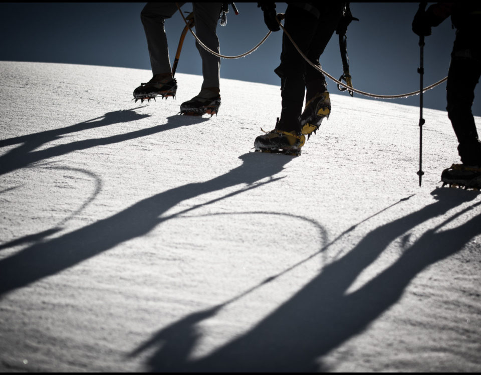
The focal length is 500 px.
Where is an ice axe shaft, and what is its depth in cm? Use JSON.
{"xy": [182, 41], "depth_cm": 399.3}
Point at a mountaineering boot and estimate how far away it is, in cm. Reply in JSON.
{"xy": [280, 142], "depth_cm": 284.3}
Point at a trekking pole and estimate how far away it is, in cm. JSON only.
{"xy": [422, 119], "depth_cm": 257.5}
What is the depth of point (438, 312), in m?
1.633
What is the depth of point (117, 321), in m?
1.536
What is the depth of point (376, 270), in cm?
178.1
